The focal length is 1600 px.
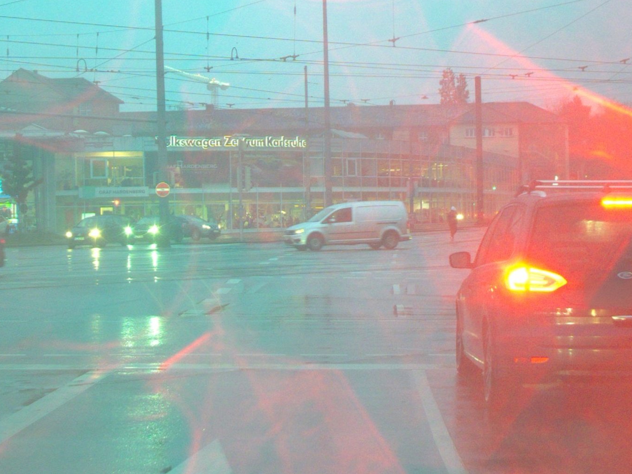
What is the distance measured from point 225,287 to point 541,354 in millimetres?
56036

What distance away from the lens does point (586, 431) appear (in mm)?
11872

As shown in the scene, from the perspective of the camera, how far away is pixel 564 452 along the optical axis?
1180cm

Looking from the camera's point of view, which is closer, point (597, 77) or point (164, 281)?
point (597, 77)

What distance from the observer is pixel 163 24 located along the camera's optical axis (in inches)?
2635

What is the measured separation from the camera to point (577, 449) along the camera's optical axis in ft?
38.4

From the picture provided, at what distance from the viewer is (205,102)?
6733cm

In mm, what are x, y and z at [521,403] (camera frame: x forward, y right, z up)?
(11883, 1521, -1226)

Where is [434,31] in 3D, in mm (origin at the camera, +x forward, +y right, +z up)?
(20249, 1501, 2571)

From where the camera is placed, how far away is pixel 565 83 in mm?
20317

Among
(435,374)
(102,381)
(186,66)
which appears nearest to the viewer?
(435,374)

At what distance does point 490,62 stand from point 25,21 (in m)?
5.86

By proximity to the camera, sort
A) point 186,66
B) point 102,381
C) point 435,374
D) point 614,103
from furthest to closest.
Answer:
point 186,66, point 614,103, point 102,381, point 435,374

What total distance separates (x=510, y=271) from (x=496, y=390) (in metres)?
0.88

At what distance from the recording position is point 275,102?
67.3 metres

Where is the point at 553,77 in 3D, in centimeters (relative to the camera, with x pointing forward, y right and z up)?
(2028, 300, 200)

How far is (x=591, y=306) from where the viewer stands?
38.8 ft

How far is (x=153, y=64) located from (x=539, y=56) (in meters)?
48.0

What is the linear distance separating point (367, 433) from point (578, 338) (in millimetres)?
1700

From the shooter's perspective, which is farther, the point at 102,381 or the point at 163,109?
the point at 163,109

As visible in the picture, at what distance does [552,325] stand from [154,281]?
5635cm

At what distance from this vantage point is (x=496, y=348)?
11.9 m
